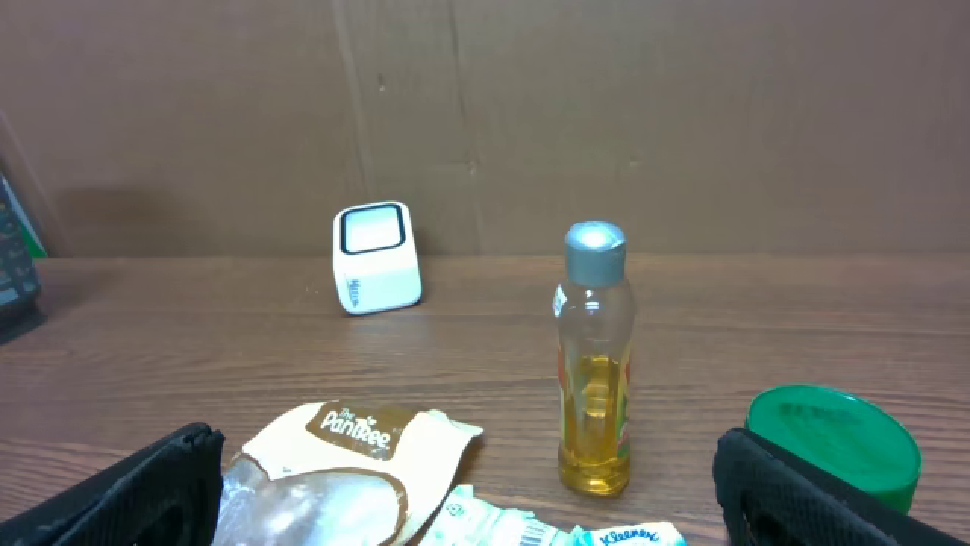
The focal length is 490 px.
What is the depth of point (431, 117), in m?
0.60
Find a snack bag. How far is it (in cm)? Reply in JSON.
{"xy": [338, 478], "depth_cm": 30.5}
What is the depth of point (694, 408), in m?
0.36
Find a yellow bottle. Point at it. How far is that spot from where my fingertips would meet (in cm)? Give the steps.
Where the fingertips would meet: at (479, 451), depth ≈ 9.5 cm
Yellow bottle: at (594, 308), depth ≈ 25.2 cm
Ahead = object depth - fingertip depth = 25.2 - 9.5 = 15.7 cm
Right of the fingertips ≈ 5.9 cm
Down from the fingertips ≈ -1.6 cm
Straight-line distance = √(ahead² + right² + down²) = √(15.7² + 5.9² + (-1.6)²) = 16.8 cm
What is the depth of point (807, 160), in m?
0.52
